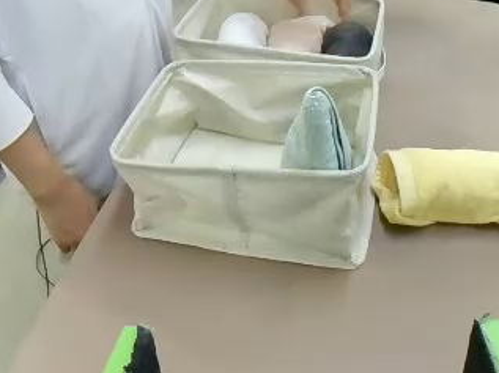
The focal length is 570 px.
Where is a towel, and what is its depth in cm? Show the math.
Position in the image: (424, 188)
Edge pixels: (468, 151), (468, 224)
Apparent size = 224 - 151 = 73 px
Real size ≈ 8.8 cm
Depth = focal length * real size / apparent size = 570 * 8.8 / 73 = 68.7 cm
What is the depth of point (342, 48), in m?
0.838
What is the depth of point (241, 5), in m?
0.923
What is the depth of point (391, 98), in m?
0.888
